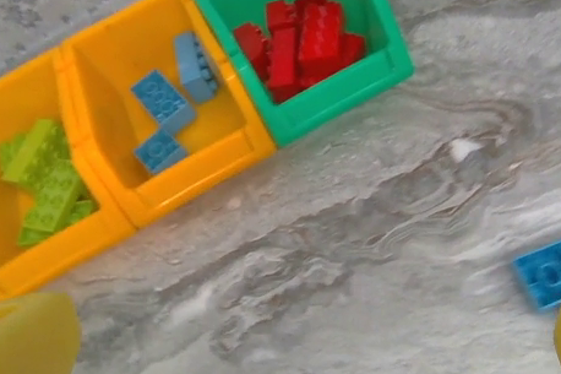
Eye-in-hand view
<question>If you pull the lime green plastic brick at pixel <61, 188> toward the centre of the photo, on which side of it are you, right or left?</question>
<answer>Right.</answer>
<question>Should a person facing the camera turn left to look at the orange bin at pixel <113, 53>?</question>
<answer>No.</answer>
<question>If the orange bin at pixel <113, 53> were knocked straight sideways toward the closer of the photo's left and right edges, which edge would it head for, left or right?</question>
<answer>Left.</answer>
